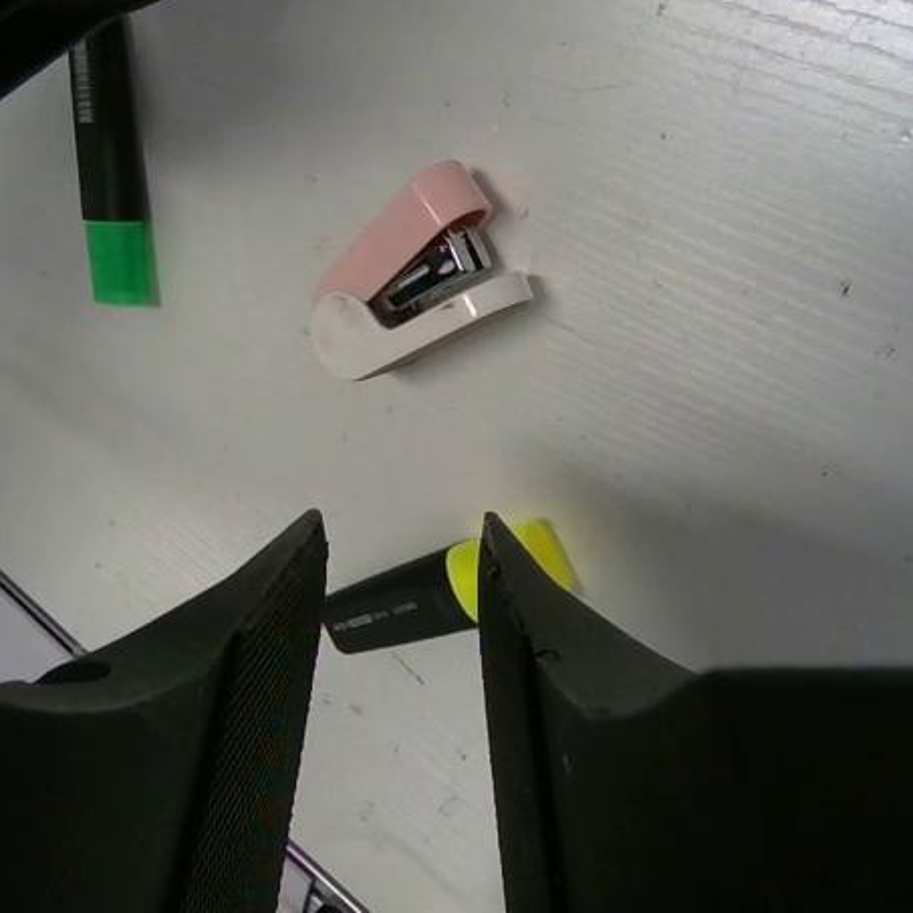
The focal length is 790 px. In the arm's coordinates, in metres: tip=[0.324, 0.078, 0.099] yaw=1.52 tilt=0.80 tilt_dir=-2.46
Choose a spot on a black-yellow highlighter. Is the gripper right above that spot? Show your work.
Black-yellow highlighter: at (414, 601)
Going straight down, the gripper lands at: (593, 418)
Error right in the image ~ -0.052 m
Error up in the image ~ -0.069 m
Image right, in the arm's axes = (cos(yaw), sin(yaw)) = (cos(1.52), sin(1.52)) = (0.051, 0.999)
Image up, in the arm's axes = (-sin(yaw), cos(yaw)) = (-0.999, 0.051)
Move = error right * image right + error up * image up = -0.052 * (0.051, 0.999) + (-0.069) * (-0.999, 0.051) = (0.066, -0.055) m
Target = tip + move = (0.324, 0.078) + (0.066, -0.055) = (0.390, 0.023) m
Length of the move = sqrt(0.066**2 + (-0.055)**2) = 0.086 m
Lined up (within 0.02 m)? 0.086 >= 0.02, so no
